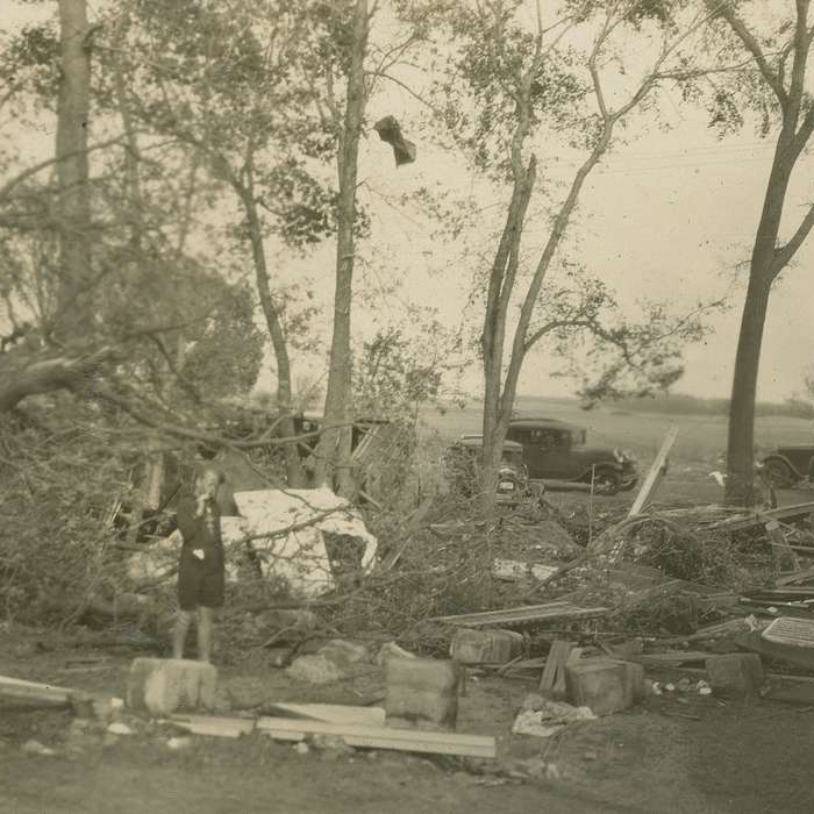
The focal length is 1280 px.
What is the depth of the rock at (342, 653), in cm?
880.5
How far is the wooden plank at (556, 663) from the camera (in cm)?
910.9
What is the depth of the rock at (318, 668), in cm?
843.0
